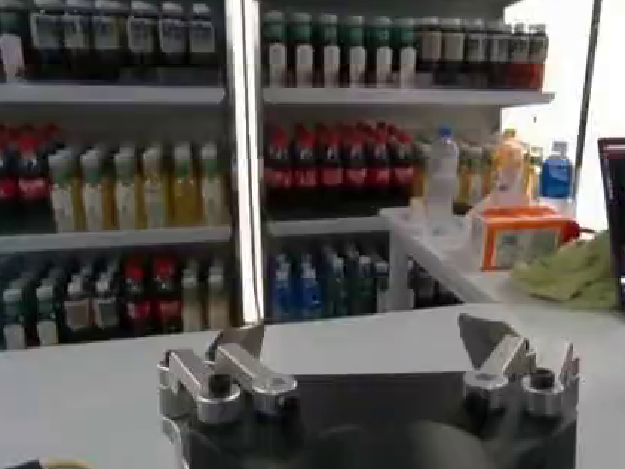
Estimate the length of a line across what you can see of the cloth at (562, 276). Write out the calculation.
Actual size ≈ 13.8 cm
Edge pixels: (514, 284), (612, 269)
Size in pixels = √((612 - 514)² + (284 - 269)²) = 99 px
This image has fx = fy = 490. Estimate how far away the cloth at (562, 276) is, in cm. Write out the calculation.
Depth = focal length × actual size / size in pixels = 490 × 13.8 / 99 = 68.3 cm
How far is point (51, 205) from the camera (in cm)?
122.9
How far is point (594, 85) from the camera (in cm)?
216.7
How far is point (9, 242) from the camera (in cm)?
117.2
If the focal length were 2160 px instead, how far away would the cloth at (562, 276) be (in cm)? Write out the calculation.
Depth = focal length × actual size / size in pixels = 2160 × 13.8 / 99 = 301.1 cm
